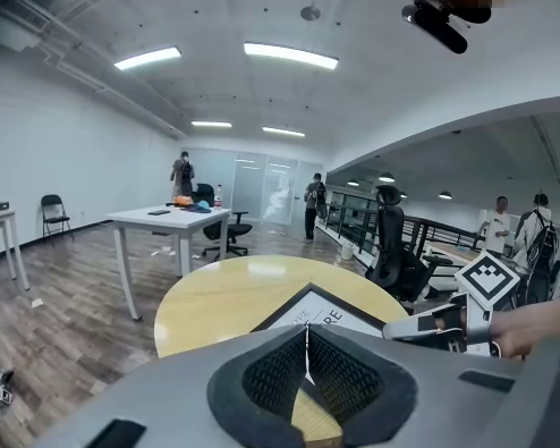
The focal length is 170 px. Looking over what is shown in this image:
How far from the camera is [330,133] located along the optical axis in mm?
5558

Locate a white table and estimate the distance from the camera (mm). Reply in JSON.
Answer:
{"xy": [164, 219], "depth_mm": 908}

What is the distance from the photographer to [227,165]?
579.9cm

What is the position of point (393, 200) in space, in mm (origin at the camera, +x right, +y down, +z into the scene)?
(818, -190, 1082)

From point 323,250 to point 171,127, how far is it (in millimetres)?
5591

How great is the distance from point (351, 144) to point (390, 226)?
370.9 centimetres

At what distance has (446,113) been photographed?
1241mm

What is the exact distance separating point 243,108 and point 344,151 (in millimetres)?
3426

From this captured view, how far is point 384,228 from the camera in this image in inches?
48.94

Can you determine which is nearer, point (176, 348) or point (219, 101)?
point (176, 348)

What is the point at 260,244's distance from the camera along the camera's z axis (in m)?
3.350

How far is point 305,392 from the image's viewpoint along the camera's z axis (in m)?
0.165

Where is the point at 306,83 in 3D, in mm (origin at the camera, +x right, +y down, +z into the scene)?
(502, -3245, 3365)

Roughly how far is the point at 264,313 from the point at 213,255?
2.342 metres

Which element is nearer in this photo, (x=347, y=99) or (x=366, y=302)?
(x=366, y=302)

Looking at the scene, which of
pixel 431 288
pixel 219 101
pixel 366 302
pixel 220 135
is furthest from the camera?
pixel 220 135

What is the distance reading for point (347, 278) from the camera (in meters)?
0.543

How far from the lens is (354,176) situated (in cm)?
551.3
